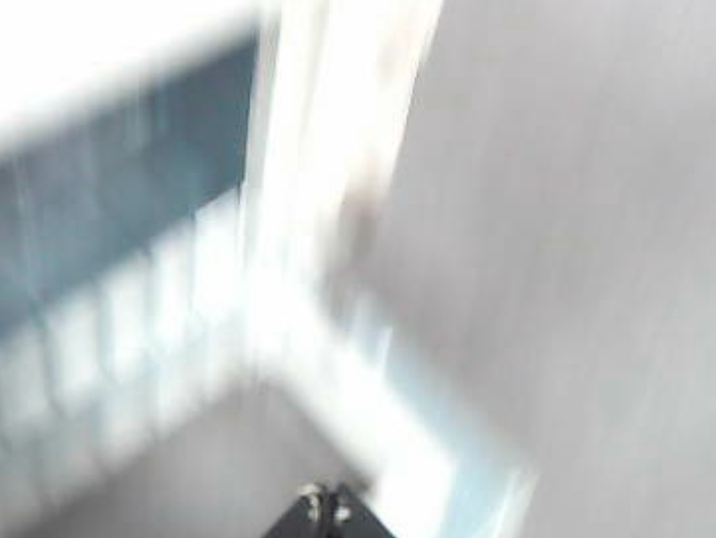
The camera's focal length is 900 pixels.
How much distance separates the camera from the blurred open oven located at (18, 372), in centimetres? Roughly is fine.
Roughly 34 cm
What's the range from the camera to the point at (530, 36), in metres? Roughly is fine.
Roughly 0.59 m
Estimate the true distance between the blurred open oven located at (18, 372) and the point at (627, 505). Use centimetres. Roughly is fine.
Roughly 28 cm
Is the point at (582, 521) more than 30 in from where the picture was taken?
No
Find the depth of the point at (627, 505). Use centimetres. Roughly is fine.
Roughly 42 cm
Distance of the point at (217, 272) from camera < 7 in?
No
